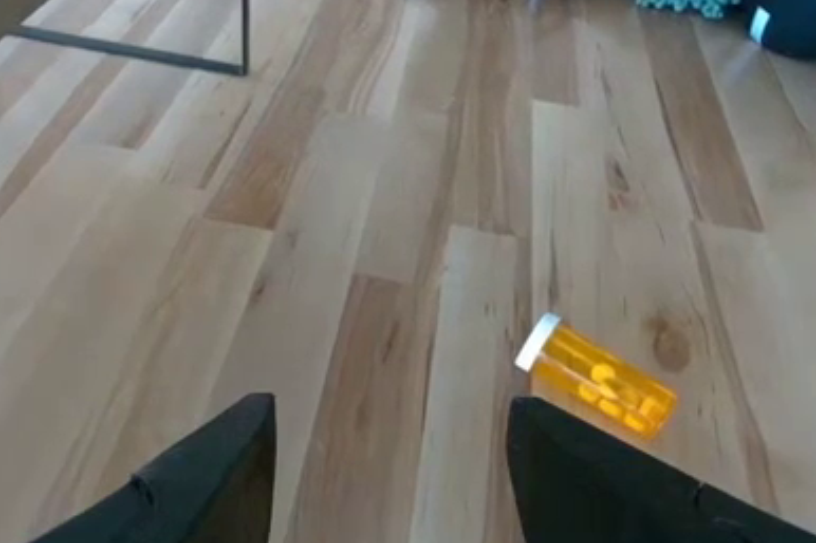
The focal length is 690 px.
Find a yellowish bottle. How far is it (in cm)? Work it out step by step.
Pixel: (561, 358)
Edges: (529, 336), (662, 422)
Apparent size = √((662 - 529)² + (422 - 336)²) = 158 px
Physical size ≈ 6.4 cm
Depth = focal length × physical size / apparent size = 690 × 6.4 / 158 = 27.9 cm
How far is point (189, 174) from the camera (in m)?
0.38
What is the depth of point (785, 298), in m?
0.35
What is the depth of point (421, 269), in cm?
34.5
